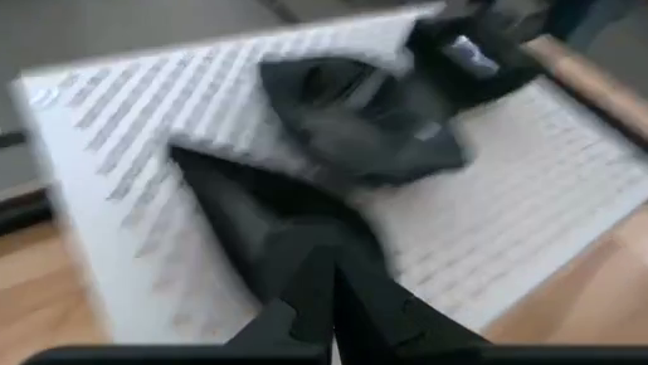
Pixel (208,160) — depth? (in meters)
Pixel (208,160) sits about 0.170 m away.

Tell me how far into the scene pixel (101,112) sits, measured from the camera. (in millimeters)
Roughly 193 mm.

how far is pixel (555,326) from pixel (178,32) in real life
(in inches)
approx 80.2 in

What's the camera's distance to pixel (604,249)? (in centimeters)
41.8 cm or so.

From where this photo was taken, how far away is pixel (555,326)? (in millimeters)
Roughly 344 mm from the viewpoint.

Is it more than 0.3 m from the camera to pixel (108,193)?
No

